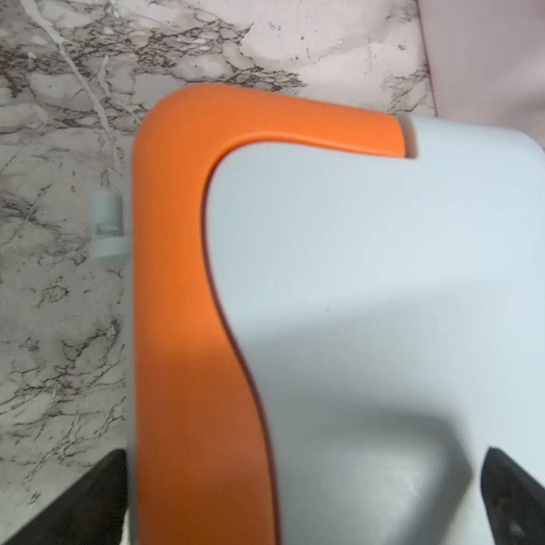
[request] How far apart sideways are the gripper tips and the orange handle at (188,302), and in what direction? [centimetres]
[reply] left: 2.6 centimetres
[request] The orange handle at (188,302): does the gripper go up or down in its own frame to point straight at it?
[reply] up
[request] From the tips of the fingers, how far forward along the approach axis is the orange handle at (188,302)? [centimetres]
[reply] 0.8 centimetres
